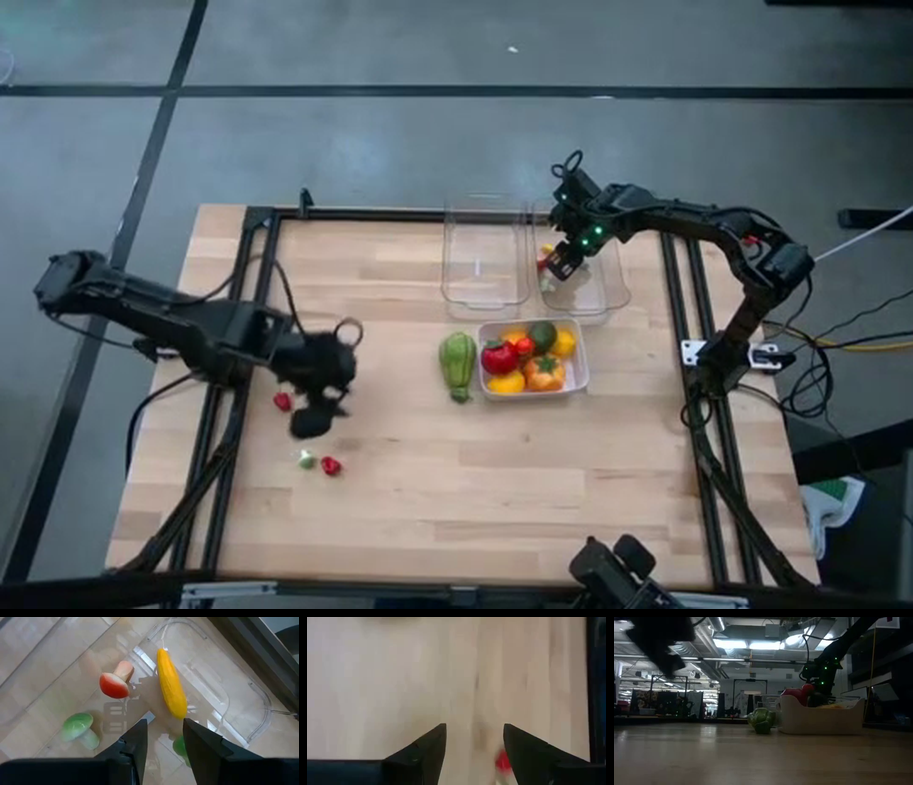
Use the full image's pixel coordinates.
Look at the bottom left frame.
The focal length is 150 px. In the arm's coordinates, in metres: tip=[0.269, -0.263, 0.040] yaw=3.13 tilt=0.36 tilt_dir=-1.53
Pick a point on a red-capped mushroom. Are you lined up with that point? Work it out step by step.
Red-capped mushroom: at (115, 682)
Going straight down, the gripper lands at: (161, 719)
Error right in the picture ≈ -0.037 m
Error up in the picture ≈ 0.033 m
Picture right, in the arm's axes = (cos(yaw), sin(yaw)) = (cos(3.13), sin(3.13)) = (-1.000, 0.012)
Picture up, in the arm's axes = (-sin(yaw), cos(yaw)) = (-0.012, -1.000)
Move = error right × picture right + error up × picture up = -0.037 × (-1.000, 0.012) + 0.033 × (-0.012, -1.000) = (0.037, -0.033) m
Target = tip + move = (0.269, -0.263) + (0.037, -0.033) = (0.306, -0.296) m
Length of the move = √(0.037² + (-0.033)²) = 0.050 m
Lined up (within 0.02 m)? 0.050 ≥ 0.02, so no
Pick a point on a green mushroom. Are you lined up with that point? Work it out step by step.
Green mushroom: at (80, 729)
Going straight down, the gripper lands at: (161, 719)
Error right in the picture ≈ -0.067 m
Error up in the picture ≈ -0.005 m
Picture right, in the arm's axes = (cos(yaw), sin(yaw)) = (cos(3.13), sin(3.13)) = (-1.000, 0.012)
Picture up, in the arm's axes = (-sin(yaw), cos(yaw)) = (-0.012, -1.000)
Move = error right × picture right + error up × picture up = -0.067 × (-1.000, 0.012) + (-0.005) × (-0.012, -1.000) = (0.067, 0.004) m
Target = tip + move = (0.269, -0.263) + (0.067, 0.004) = (0.336, -0.259) m
Length of the move = √(0.067² + 0.004²) = 0.067 m
Lined up (within 0.02 m)? 0.067 ≥ 0.02, so no
